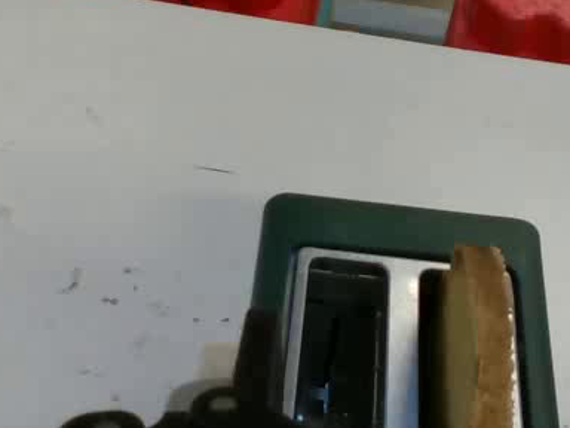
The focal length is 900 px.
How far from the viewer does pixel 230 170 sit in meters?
0.622

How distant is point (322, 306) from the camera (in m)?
0.415

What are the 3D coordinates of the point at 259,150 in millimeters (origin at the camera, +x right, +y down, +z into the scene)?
(-18, -45, 634)

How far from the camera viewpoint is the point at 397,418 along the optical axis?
1.130 feet

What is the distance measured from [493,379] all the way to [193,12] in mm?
492

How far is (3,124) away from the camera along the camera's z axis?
0.638 metres

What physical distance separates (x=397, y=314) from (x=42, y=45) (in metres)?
0.426

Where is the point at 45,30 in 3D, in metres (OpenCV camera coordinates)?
(-0.185, -0.142, 0.697)

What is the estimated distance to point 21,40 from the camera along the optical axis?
0.690 m

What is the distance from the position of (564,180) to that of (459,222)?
0.261m

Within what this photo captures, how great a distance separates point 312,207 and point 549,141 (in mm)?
314

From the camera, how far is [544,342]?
0.372 metres

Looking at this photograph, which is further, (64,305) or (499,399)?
(64,305)

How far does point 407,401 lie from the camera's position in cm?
34.8

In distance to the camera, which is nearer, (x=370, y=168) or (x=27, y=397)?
(x=27, y=397)

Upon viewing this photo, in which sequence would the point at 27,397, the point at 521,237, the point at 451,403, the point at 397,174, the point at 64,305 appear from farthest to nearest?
the point at 397,174
the point at 64,305
the point at 27,397
the point at 521,237
the point at 451,403

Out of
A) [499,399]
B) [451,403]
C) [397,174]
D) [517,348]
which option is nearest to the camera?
[499,399]

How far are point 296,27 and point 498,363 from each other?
461 mm

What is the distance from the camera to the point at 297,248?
15.42 inches

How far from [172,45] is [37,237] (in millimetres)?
196

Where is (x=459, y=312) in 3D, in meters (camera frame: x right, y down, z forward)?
(0.065, 0.037, 0.337)

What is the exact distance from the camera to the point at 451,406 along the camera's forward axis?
332 mm
